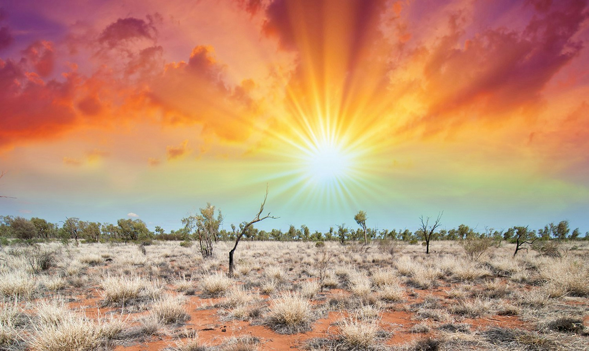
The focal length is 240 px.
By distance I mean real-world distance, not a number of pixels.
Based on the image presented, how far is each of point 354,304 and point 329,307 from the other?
942 mm

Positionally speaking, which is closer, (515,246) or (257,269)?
(257,269)

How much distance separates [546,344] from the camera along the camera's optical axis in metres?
5.06

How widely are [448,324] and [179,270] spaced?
15752 mm

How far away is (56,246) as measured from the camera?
26.9 metres

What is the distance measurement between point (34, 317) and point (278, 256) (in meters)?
17.3

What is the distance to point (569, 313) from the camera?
6.75 metres

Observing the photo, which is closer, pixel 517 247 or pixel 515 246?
pixel 517 247

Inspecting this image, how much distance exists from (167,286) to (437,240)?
182 ft

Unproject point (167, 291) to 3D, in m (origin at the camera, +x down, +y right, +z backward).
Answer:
(5.32, -5.79, -10.76)

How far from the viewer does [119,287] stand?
945 centimetres

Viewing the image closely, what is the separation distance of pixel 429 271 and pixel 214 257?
17164mm

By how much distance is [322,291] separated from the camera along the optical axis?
11180 mm

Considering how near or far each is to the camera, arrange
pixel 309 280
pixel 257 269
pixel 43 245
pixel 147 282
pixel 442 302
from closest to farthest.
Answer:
pixel 442 302 → pixel 147 282 → pixel 309 280 → pixel 257 269 → pixel 43 245

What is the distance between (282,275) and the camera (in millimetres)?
13414

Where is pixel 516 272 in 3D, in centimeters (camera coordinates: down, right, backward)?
(543, 1246, -1320)

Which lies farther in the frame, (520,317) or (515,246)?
(515,246)

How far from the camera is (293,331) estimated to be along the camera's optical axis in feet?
22.0

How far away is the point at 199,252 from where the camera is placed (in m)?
25.5

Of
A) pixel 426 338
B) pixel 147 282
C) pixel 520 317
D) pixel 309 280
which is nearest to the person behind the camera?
pixel 426 338

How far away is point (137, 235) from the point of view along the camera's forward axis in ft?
148

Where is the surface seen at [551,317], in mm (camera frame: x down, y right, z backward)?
(3858, 6970, -6375)

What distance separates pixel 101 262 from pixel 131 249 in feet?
31.9
